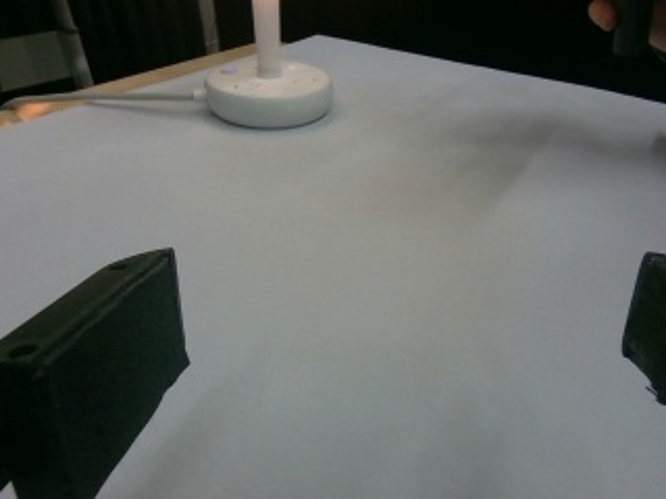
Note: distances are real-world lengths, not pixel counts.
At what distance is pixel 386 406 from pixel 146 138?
307 mm

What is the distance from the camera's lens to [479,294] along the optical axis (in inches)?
9.23

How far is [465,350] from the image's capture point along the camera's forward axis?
0.204 meters

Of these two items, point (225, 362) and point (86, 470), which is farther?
point (225, 362)

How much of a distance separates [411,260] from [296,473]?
0.134m

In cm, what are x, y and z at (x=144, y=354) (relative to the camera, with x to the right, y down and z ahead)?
(-3.2, 1.8, 7.9)

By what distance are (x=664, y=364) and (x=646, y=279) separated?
15mm

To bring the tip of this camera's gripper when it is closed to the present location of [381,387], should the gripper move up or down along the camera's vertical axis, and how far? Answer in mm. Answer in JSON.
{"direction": "down", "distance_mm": 51}

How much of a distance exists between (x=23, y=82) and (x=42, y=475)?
2.175m

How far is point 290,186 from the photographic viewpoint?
32.2cm

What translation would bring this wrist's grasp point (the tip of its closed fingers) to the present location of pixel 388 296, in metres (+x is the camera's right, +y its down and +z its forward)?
(0.012, 0.017, 0.120)

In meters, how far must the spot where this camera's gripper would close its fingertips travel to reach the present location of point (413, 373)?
0.096

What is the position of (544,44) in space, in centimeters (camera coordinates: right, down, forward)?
(27.4, -26.6, 56.8)

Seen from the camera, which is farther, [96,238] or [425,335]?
[96,238]

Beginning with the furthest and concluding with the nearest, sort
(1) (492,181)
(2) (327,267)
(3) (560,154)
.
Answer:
(3) (560,154) → (1) (492,181) → (2) (327,267)

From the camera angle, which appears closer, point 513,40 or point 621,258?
point 621,258

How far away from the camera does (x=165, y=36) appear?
1.604 metres

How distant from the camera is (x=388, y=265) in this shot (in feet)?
0.831

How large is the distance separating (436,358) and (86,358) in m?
0.161

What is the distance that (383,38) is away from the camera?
705 mm

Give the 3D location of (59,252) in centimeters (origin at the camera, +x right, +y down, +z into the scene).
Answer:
(-15.3, 0.2, 26.1)

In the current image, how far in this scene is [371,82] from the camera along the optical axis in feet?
1.670

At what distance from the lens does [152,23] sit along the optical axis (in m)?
1.600

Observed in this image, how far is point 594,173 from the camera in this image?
34.1 cm

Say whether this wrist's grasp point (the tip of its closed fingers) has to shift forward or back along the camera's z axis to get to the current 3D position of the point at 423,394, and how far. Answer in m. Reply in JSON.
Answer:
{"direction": "forward", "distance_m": 0.073}

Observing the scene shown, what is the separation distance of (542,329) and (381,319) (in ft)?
0.257

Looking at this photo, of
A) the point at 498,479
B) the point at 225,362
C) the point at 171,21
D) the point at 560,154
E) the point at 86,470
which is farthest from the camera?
the point at 171,21
